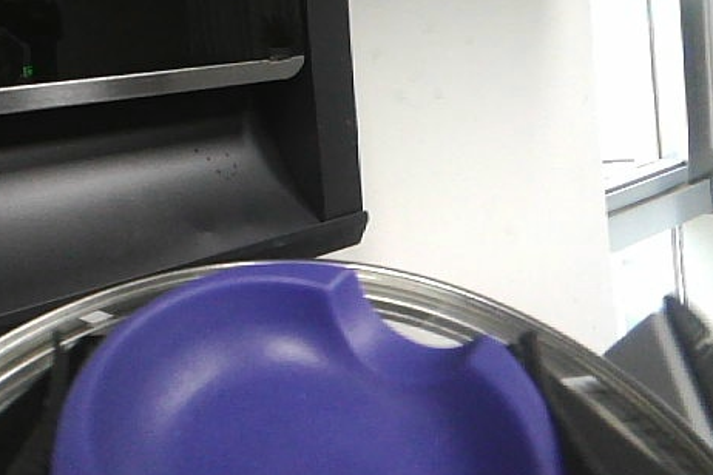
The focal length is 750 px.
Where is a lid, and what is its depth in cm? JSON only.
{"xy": [253, 431], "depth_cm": 8.8}
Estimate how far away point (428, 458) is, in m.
0.085
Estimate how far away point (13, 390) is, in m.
0.146
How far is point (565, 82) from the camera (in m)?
0.709
